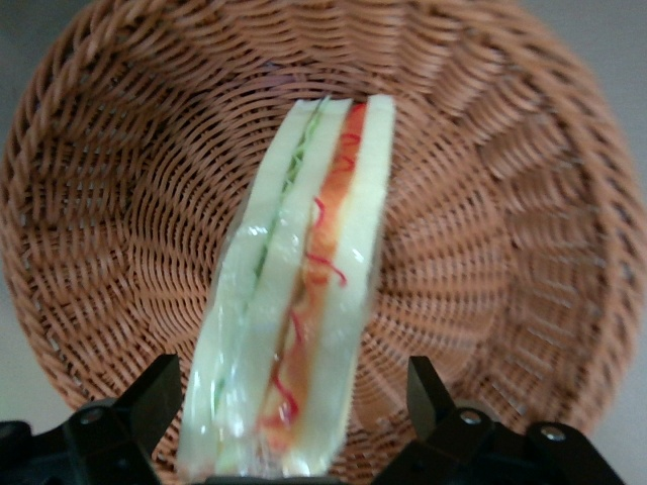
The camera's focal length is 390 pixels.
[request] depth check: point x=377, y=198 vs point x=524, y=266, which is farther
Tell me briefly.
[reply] Point x=524, y=266, I'd say.
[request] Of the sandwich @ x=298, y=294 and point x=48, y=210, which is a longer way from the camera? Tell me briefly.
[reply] Point x=48, y=210 is deeper.
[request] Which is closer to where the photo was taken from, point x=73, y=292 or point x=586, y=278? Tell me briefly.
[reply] That would be point x=586, y=278.
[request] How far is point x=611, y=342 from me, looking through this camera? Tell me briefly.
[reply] Around 0.159 m.
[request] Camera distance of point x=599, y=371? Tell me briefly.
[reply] About 0.163 m from the camera.
